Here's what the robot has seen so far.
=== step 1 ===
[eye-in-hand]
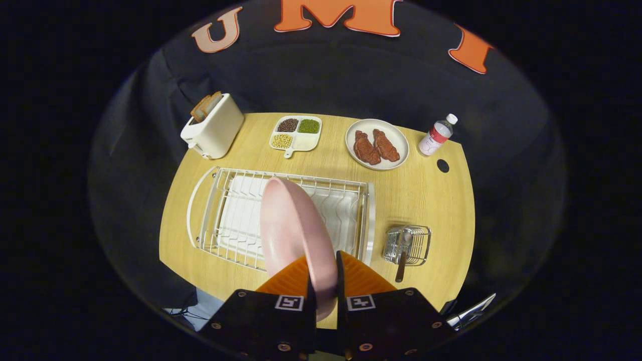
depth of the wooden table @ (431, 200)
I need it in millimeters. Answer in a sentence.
The range from the camera to the wooden table @ (431, 200) is 406 mm.
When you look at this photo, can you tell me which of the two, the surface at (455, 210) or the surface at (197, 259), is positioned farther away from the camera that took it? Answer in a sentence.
Out of the surface at (455, 210) and the surface at (197, 259), the one further from the camera is the surface at (455, 210).
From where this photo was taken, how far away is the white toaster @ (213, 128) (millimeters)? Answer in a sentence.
From the lens, the white toaster @ (213, 128) is about 341 mm away.
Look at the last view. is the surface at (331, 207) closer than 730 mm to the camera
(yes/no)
Yes
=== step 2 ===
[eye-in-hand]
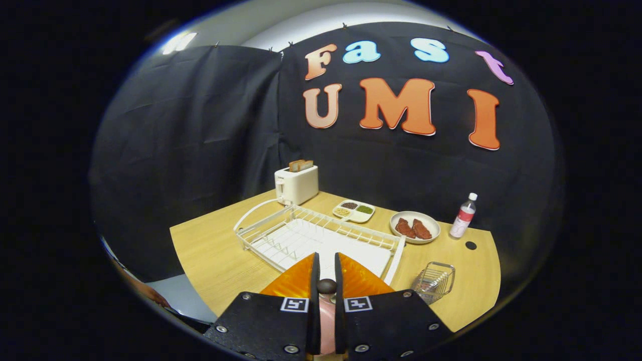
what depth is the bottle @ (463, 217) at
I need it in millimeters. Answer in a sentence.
In camera coordinates, the bottle @ (463, 217) has a depth of 393 mm.
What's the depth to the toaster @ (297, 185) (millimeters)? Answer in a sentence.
Looking through the camera, the toaster @ (297, 185) is about 623 mm away.
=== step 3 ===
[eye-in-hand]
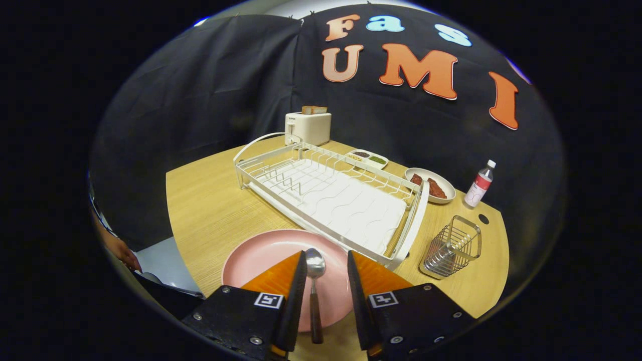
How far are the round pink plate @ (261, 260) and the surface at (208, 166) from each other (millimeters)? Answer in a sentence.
The round pink plate @ (261, 260) and the surface at (208, 166) sit about 458 mm from each other.
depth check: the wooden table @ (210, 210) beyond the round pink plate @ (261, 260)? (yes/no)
Yes
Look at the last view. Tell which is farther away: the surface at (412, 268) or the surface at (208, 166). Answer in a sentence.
Between the surface at (412, 268) and the surface at (208, 166), the one lying at greater depth is the surface at (208, 166).
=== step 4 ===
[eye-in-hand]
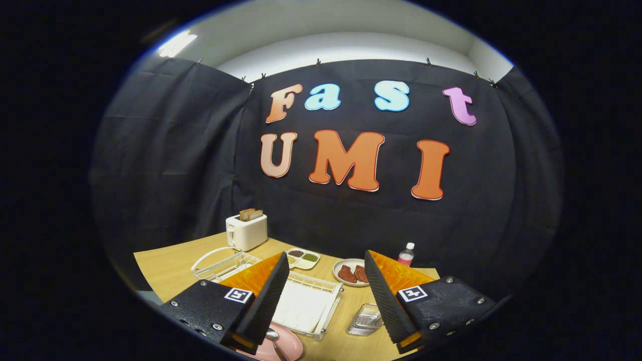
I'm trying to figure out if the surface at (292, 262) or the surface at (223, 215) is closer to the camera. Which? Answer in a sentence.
Of the two, the surface at (292, 262) and the surface at (223, 215), the one nearest the camera is the surface at (292, 262).
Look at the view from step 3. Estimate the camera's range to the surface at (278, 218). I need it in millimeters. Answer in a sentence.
Along the camera's viewing axis, the surface at (278, 218) is 300 mm out.
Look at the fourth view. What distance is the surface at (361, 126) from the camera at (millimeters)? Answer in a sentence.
The distance between the camera and the surface at (361, 126) comes out to 727 mm.
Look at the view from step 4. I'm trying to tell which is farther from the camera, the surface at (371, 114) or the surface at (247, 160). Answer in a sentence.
Between the surface at (371, 114) and the surface at (247, 160), the one lying at greater depth is the surface at (247, 160).
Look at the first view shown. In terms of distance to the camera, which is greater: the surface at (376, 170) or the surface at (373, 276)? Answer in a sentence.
Comparing the surface at (376, 170) with the surface at (373, 276), the object at greater depth is the surface at (376, 170).
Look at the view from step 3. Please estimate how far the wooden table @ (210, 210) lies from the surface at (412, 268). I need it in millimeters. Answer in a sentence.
The direct distance between the wooden table @ (210, 210) and the surface at (412, 268) works out to 426 mm.
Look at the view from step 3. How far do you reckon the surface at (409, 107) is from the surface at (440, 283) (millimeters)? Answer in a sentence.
A straight line from the surface at (409, 107) to the surface at (440, 283) would be 701 mm long.
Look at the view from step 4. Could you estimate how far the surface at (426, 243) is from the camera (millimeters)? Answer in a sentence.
Seen from the camera, the surface at (426, 243) lies at a depth of 610 mm.
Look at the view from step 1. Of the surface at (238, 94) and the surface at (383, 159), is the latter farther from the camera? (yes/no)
No
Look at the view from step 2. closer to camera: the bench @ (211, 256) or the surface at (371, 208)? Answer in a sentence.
Looking at the bench @ (211, 256) and the surface at (371, 208), the camera sits closer to the bench @ (211, 256).
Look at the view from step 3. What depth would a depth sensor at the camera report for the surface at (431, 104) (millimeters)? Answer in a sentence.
The surface at (431, 104) appears at a camera distance of 478 mm.
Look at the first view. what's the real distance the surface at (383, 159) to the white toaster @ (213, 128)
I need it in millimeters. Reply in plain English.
Straight-line distance, the surface at (383, 159) to the white toaster @ (213, 128): 490 mm.
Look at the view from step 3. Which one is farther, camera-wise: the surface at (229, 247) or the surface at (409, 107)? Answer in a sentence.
Between the surface at (229, 247) and the surface at (409, 107), the more distant from the lens is the surface at (409, 107).
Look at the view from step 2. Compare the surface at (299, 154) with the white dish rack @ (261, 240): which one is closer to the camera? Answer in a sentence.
In the depth comparison of the surface at (299, 154) and the white dish rack @ (261, 240), the closer one is the white dish rack @ (261, 240).
